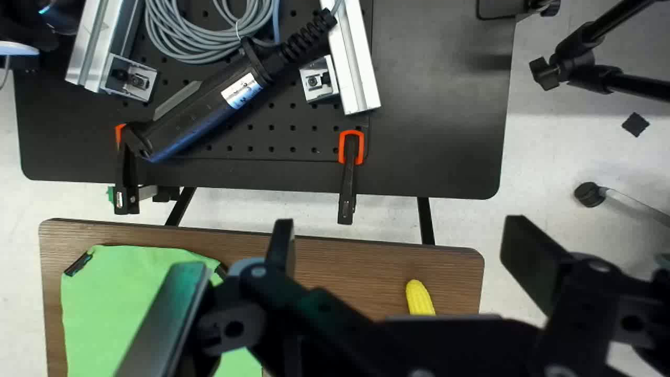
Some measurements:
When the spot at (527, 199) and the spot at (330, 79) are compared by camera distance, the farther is the spot at (527, 199).
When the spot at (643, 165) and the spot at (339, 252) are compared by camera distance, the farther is the spot at (643, 165).
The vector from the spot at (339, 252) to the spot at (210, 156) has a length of 21.2 centimeters.
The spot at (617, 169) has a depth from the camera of 114.5 centimeters.
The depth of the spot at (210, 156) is 46.6 centimeters.
